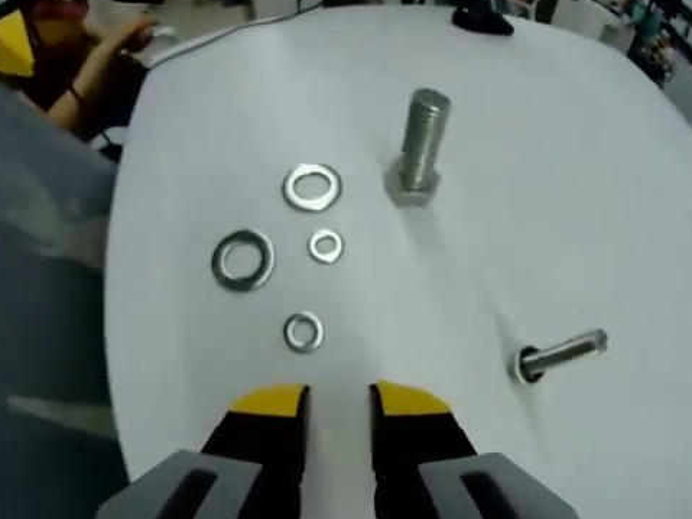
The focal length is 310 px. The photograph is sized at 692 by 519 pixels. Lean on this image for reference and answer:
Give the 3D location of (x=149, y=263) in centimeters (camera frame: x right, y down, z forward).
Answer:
(-11.7, 0.3, 15.7)

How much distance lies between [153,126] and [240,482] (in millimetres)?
278

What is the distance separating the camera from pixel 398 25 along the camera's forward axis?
1.008 ft

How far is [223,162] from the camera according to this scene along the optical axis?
0.19 m

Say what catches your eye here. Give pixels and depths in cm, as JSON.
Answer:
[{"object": "large bolt", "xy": [421, 142], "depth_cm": 13.9}, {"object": "small bolt", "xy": [559, 354], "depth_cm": 10.1}]

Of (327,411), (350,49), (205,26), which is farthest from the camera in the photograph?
(205,26)

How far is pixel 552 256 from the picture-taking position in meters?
0.16

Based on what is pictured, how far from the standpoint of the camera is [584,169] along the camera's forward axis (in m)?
0.20

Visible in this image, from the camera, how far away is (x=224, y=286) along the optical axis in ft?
0.50

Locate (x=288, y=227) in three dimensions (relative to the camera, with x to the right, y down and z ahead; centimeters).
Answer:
(-3.2, -1.8, 16.8)

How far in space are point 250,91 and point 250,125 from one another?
0.167 feet

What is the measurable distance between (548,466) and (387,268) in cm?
14.5

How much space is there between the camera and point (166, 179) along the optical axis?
18.6 centimetres

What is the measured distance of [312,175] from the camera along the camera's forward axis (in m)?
0.18

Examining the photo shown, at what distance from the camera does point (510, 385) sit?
0.425 feet

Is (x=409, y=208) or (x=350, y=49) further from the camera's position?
(x=350, y=49)

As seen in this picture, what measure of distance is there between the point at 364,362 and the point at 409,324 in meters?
0.03
